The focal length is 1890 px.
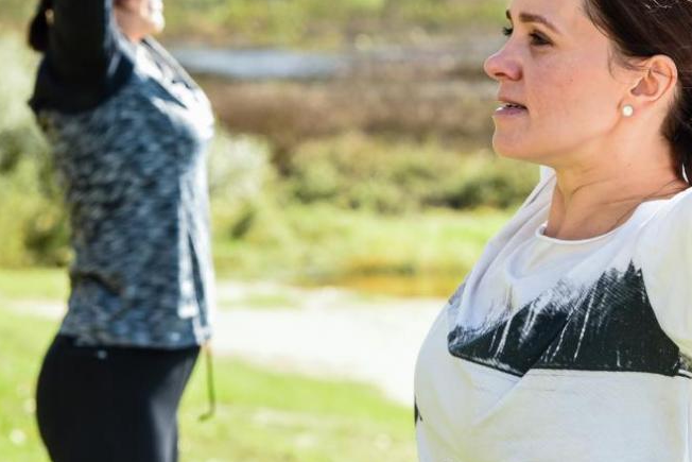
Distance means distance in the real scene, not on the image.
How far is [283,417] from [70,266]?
6861 mm

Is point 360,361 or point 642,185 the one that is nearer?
point 642,185

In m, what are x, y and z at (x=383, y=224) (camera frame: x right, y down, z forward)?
(0.47, -0.08, 23.39)

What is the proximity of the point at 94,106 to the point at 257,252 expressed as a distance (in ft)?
57.0

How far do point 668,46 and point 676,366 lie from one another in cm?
36

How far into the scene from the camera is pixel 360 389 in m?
12.7

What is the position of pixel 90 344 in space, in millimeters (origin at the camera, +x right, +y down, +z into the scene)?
(-461, 205, 3422)

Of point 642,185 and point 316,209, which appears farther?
point 316,209

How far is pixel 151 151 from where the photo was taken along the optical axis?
11.5 feet

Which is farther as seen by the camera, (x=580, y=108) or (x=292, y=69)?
(x=292, y=69)

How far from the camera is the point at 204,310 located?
11.7 feet

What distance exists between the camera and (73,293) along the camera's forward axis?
11.5 feet

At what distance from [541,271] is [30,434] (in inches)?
263

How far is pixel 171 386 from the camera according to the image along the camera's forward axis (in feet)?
11.3

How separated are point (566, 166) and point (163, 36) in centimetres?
4239

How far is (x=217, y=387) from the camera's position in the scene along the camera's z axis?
10.9 metres

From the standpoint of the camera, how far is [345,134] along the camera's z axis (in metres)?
28.4

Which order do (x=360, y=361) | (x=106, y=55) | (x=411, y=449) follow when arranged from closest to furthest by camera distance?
(x=106, y=55), (x=411, y=449), (x=360, y=361)

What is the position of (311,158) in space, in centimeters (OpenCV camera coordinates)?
(-49, -102, 2677)

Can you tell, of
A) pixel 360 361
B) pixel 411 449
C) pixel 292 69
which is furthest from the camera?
pixel 292 69

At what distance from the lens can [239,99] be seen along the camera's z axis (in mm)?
31819

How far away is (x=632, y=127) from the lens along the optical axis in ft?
6.80

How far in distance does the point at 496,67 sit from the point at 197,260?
1.57 m
